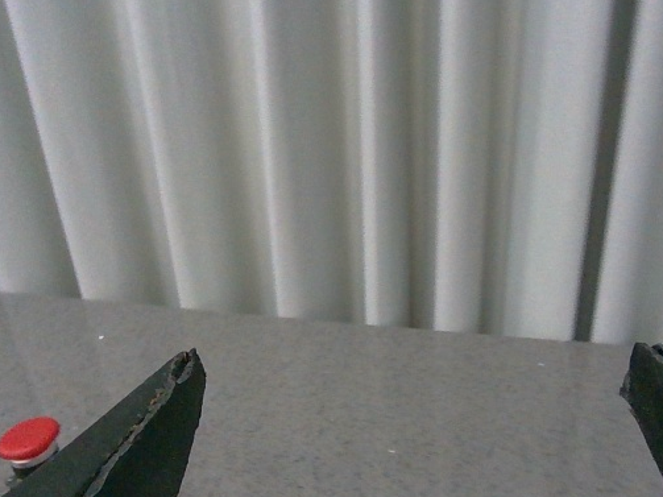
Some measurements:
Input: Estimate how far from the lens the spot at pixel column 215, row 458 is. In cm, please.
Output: 45.0 centimeters
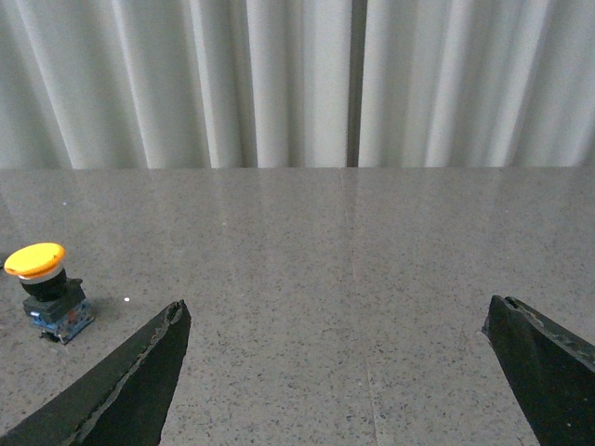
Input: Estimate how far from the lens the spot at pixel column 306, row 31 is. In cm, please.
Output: 58.5 centimeters
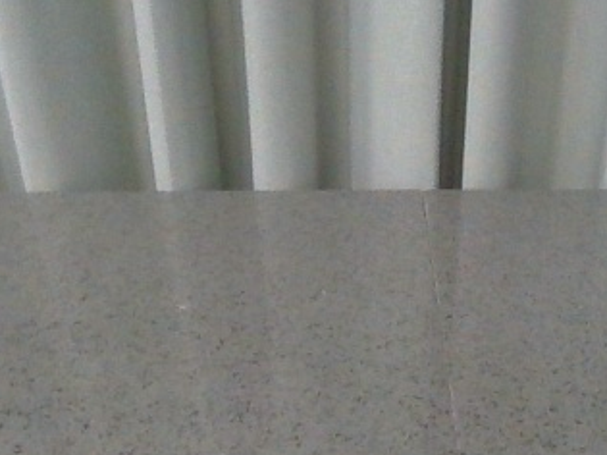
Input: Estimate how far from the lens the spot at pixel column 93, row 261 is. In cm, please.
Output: 54.8 centimeters
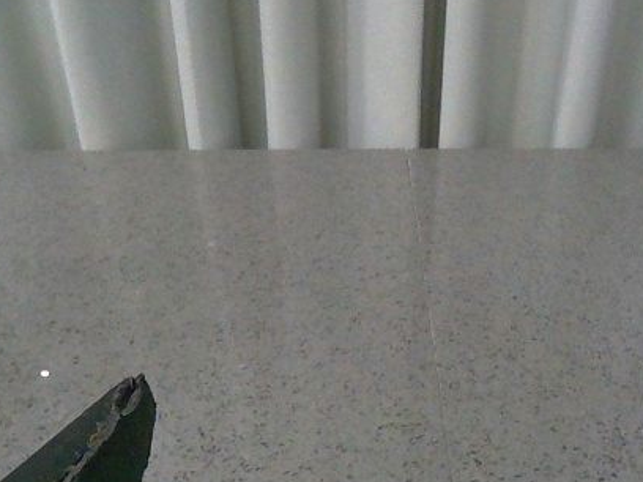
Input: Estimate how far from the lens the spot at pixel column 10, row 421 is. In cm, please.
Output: 32.2 centimeters
